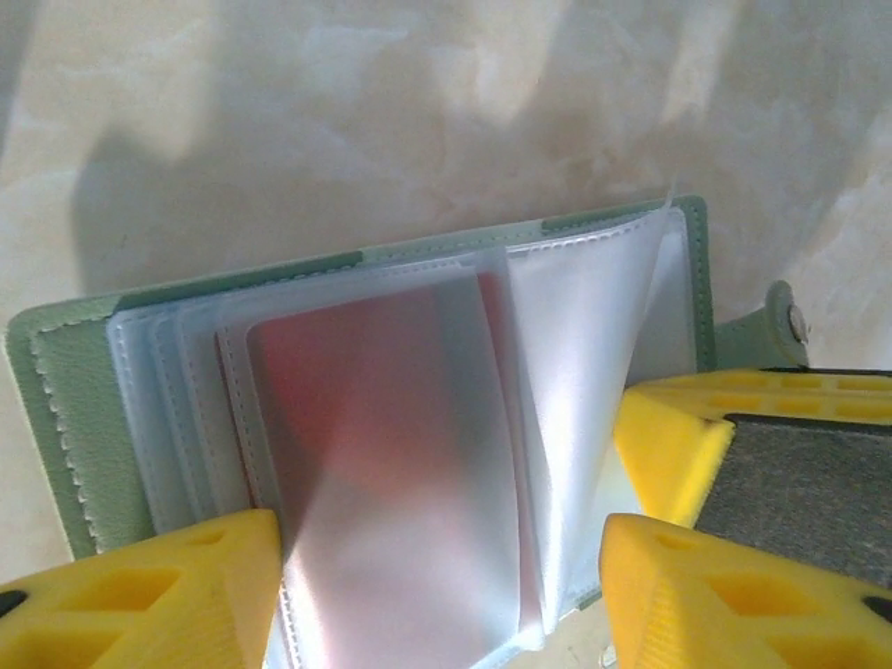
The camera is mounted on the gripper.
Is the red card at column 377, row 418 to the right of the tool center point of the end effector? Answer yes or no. No
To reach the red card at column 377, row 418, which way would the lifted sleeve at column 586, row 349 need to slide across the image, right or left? left
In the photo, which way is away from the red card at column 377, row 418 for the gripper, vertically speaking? down
